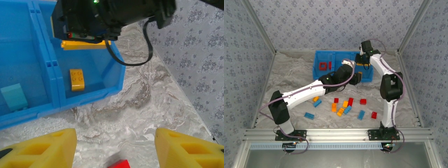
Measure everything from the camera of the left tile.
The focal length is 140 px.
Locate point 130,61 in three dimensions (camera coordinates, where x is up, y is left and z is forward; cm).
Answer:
(7.8, -5.9, 48.4)

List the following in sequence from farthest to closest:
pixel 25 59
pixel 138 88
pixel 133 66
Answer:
pixel 133 66 → pixel 138 88 → pixel 25 59

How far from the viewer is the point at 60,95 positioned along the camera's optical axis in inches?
10.18

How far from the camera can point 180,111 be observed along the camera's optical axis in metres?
0.465

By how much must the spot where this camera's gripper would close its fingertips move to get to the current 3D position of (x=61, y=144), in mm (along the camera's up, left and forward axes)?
(4, 28, -23)

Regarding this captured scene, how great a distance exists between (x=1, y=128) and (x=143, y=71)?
407 millimetres

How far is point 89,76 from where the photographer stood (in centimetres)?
39.2

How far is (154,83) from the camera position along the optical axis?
1.581ft

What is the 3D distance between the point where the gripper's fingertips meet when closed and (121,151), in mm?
271

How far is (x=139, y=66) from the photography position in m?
0.491

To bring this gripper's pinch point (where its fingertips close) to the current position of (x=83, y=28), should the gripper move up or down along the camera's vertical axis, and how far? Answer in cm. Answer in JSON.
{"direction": "up", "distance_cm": 11.4}

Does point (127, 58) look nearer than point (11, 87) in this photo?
No

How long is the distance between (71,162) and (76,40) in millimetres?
170

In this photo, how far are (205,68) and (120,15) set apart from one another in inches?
18.69

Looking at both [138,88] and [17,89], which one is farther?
[138,88]

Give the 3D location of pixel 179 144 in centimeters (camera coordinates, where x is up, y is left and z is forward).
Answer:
(-2.9, -3.2, 6.7)

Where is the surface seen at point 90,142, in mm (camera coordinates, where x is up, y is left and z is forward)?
(-135, 53, 315)

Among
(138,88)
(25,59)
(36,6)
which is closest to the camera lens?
(36,6)

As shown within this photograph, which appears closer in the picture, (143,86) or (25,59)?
(25,59)

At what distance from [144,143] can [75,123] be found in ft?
0.617

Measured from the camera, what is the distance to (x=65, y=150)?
0.075 metres

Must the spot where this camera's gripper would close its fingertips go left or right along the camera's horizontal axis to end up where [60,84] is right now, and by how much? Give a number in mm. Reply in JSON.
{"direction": "left", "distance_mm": 96}

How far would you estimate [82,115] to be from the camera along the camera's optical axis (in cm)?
33.7

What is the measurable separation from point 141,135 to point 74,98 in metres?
0.208

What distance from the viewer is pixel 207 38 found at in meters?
0.469

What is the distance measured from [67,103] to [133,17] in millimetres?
206

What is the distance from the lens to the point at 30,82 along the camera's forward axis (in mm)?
324
